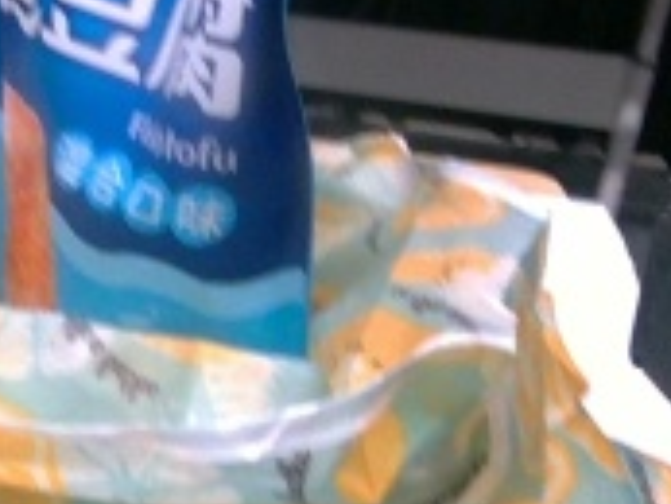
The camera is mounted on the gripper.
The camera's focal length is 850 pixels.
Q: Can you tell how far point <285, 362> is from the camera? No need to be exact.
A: 19cm
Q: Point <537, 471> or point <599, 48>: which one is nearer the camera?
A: point <537, 471>
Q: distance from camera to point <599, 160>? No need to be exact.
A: 217cm
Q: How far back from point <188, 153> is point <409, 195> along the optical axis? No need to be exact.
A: 12cm
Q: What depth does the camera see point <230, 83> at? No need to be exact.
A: 18cm
